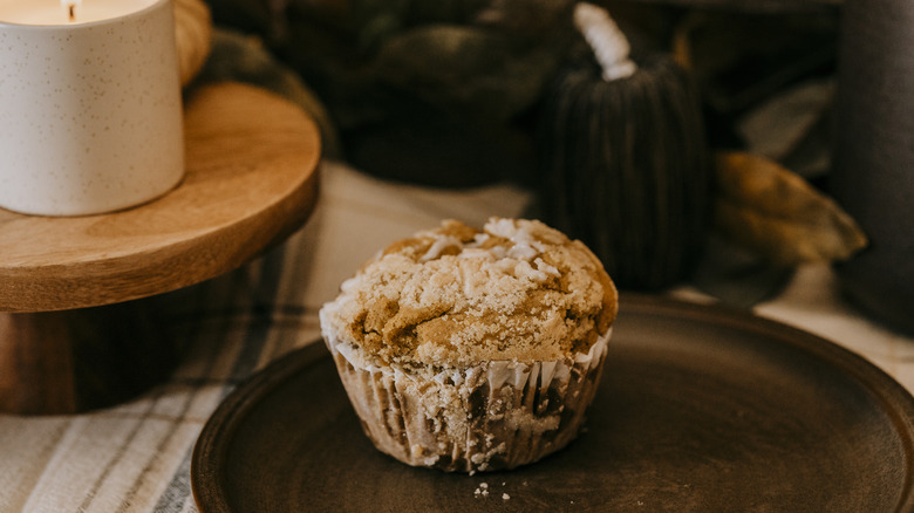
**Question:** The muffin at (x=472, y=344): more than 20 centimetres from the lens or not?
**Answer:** yep

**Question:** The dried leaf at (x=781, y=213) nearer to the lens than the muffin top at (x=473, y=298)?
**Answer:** nope

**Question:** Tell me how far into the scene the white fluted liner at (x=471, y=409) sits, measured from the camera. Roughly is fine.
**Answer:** 38 centimetres

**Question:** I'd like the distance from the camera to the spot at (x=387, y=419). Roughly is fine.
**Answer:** 39 centimetres

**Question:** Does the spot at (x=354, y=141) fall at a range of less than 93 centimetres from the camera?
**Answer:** yep

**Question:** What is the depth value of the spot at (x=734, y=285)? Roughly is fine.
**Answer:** 52 centimetres

